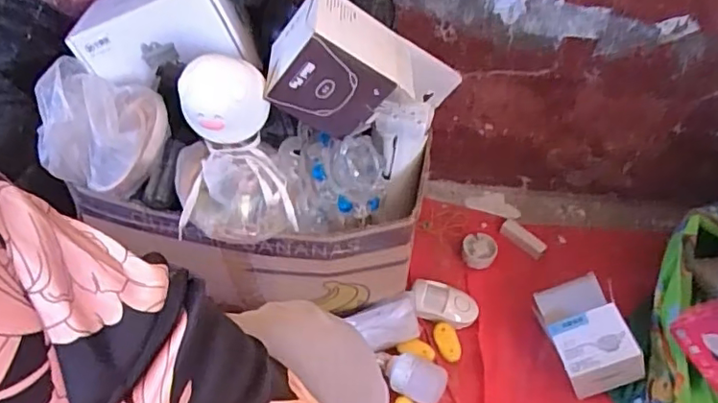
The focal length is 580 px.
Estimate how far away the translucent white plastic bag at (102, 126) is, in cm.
66.1
